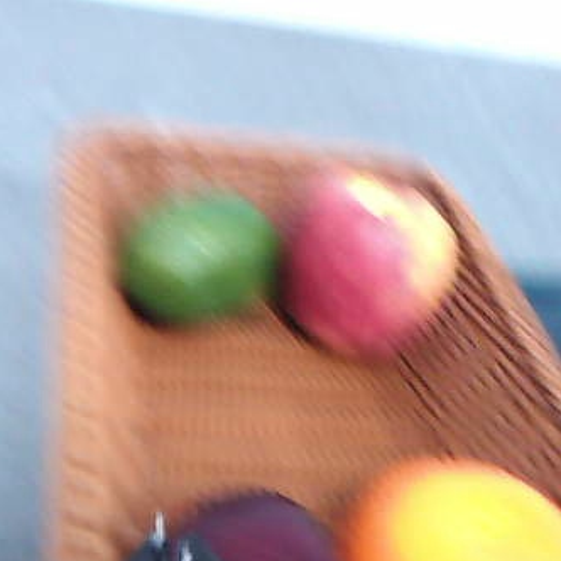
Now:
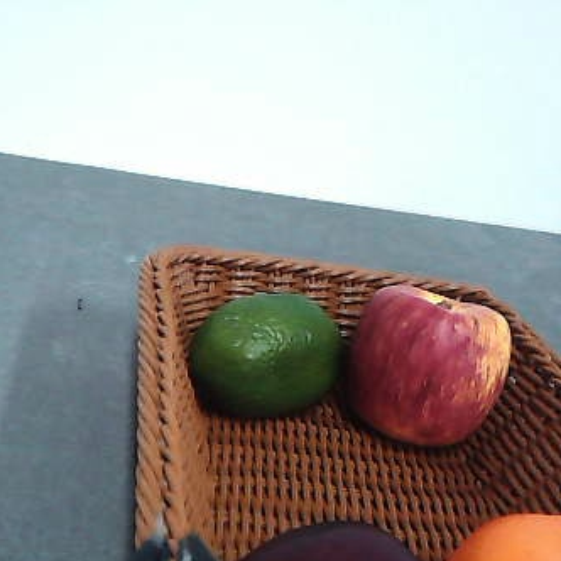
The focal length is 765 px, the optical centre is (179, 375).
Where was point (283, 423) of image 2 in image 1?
[218, 334]
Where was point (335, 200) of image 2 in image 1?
[293, 20]
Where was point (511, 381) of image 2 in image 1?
[451, 283]
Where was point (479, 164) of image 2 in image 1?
out of view
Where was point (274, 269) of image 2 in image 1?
[212, 156]
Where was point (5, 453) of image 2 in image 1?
out of view
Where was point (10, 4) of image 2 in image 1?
out of view
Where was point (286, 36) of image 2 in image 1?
out of view
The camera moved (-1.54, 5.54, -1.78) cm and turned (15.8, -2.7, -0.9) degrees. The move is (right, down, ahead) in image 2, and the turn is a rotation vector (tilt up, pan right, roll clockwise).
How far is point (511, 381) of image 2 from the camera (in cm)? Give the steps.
Same point in image 1: (451, 283)
Lens distortion: small
Without the rotation = (451, 283) rotated by (-15.8, 2.7, 0.9) degrees = (494, 500)
Parallax in y = 500 − 381 = 119 px
Pixels from centre = 500 − 375 = 125 px
Depth = (focal length × move down − pixels from centre × move ahead) / parallax = (765 × 5.54 − 125 × (-1.78)) / 119 = (4238.1 − (-222.5)) / 119 = 4460.6 / 119 = 37.5 cm
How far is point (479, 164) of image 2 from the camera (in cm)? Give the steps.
Same point in image 1: out of view, so can't triangulate
Estimated depth ≈ 71.9 cm
